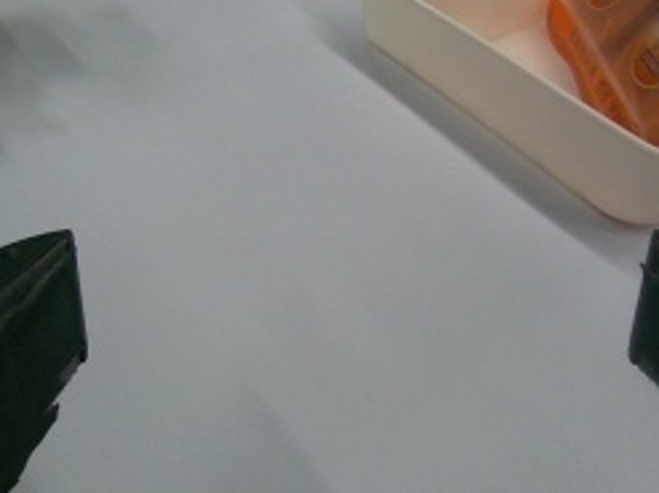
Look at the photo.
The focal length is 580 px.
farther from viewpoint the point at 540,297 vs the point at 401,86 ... The point at 401,86
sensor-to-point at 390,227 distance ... 27.4 centimeters
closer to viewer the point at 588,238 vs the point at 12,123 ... The point at 588,238
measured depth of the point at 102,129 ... 31.8 centimeters
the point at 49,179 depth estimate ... 29.2 centimeters
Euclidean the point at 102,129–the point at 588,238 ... 25.8 centimeters
